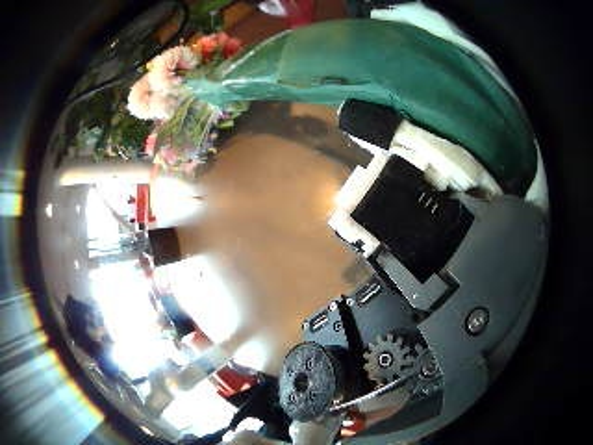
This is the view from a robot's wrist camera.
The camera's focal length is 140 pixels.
> Tell me how far into the scene pixel (243, 305) sits, measured from the camera. I need it in cm. Roughly is fine.
22 cm
> Of pixel (269, 208) and pixel (202, 178), which sits deeper in the scene?
Pixel (202, 178)
> Could you estimate how far pixel (251, 280) is from the camera in cm? Roughly is fine.
21 cm
> checking depth order, pixel (264, 191) or pixel (212, 184) nearer the camera?
Pixel (264, 191)
> For the log: distance between pixel (212, 184) and pixel (269, 208) in cm? Roughly is fine.
15 cm
